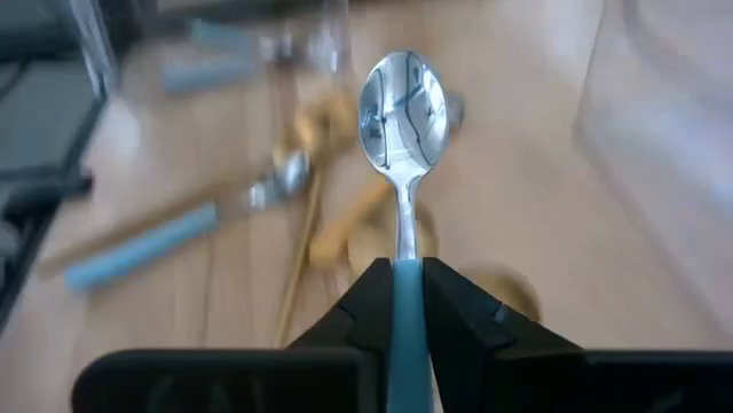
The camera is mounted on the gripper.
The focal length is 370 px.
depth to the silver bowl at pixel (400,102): 12 cm
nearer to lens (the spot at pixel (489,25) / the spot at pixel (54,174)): the spot at pixel (54,174)
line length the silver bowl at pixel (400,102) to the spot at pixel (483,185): 14 cm
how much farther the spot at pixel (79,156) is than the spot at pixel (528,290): 12 cm
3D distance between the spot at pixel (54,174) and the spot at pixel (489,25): 43 cm
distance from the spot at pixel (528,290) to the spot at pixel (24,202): 35 cm
